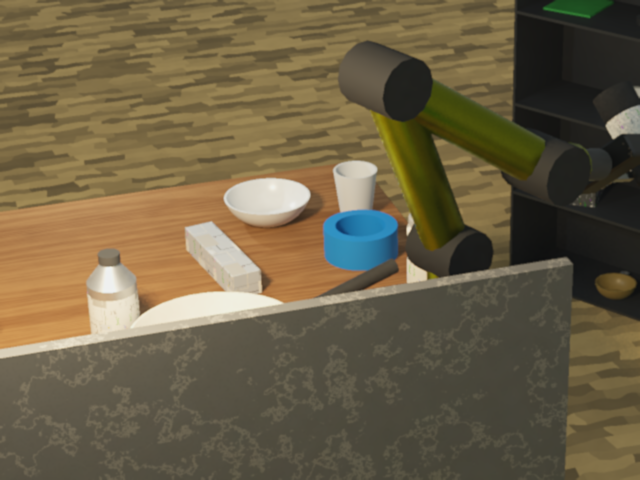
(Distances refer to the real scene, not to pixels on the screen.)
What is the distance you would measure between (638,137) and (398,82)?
0.437m

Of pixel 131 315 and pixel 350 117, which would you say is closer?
pixel 131 315

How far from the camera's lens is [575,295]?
373.3cm

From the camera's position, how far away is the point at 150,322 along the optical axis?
2.336 m

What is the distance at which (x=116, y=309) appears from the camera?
7.541ft

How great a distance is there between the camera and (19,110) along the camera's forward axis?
4.844 meters

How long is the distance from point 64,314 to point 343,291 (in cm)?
40.7

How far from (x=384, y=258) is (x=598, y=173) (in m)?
0.427

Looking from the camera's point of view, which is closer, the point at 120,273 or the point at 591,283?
the point at 120,273

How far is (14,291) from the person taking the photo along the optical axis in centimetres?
250.4

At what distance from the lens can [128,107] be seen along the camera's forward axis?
4839 mm

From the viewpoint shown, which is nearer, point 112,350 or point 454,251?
point 112,350

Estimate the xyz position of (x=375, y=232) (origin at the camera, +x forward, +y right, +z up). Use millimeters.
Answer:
(2598, 85, 11)

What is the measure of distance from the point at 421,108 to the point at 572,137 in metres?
1.843

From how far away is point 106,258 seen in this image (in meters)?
2.285

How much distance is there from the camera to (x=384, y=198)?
9.046 ft

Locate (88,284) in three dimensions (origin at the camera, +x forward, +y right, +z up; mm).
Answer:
(2304, -313, -60)
